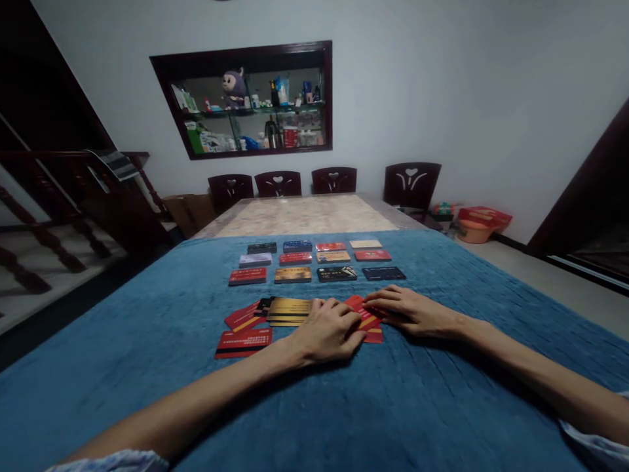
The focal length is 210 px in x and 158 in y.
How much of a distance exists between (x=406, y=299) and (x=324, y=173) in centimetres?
179.5

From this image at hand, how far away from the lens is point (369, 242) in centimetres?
67.2

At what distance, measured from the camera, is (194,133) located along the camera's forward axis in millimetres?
1715

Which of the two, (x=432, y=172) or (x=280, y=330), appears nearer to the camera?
(x=280, y=330)

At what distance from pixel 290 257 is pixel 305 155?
163.9 cm

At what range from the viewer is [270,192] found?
1.906 metres

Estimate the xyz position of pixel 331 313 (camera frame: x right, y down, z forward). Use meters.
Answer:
(0.024, 0.155, 0.313)

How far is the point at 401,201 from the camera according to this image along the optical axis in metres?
1.942

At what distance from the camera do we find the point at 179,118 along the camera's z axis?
5.242 ft

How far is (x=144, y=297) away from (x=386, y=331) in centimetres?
51.5

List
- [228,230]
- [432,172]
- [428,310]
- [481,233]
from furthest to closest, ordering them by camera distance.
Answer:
[481,233]
[432,172]
[228,230]
[428,310]

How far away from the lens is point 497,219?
1.920 metres

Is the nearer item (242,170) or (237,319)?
(237,319)

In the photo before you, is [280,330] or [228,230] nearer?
[280,330]

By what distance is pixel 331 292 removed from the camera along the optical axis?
0.443 m

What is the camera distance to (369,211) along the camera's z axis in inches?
40.95

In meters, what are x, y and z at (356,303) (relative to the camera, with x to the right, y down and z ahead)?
(0.079, 0.174, 0.408)

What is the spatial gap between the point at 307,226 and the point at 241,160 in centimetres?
156.5

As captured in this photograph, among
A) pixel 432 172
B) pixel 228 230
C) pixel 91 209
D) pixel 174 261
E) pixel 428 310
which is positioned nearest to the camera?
pixel 428 310

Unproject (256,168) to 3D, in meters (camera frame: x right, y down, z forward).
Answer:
(-0.546, -0.834, 1.881)

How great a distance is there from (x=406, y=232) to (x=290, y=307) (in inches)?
22.51

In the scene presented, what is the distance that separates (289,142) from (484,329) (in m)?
2.043

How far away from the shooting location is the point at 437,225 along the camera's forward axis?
1738 mm
